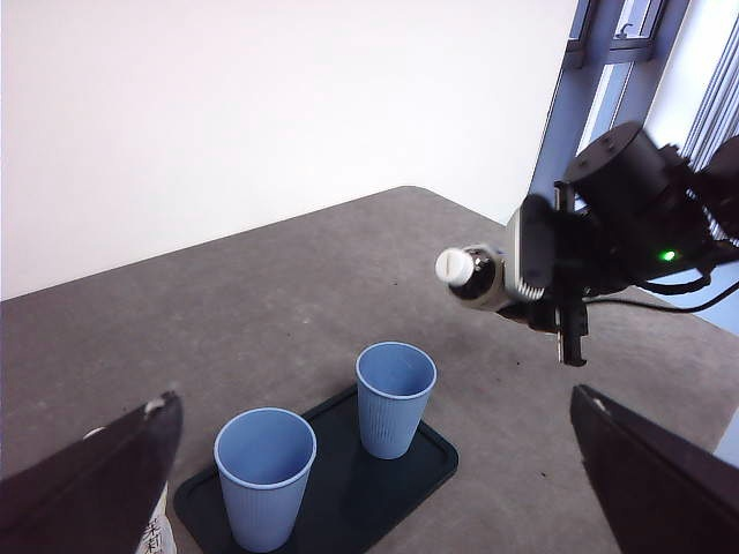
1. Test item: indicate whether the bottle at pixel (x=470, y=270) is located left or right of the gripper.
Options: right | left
right
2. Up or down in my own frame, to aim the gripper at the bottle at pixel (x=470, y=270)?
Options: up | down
down
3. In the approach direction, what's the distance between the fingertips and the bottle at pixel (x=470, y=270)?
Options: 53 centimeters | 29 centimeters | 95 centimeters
29 centimeters
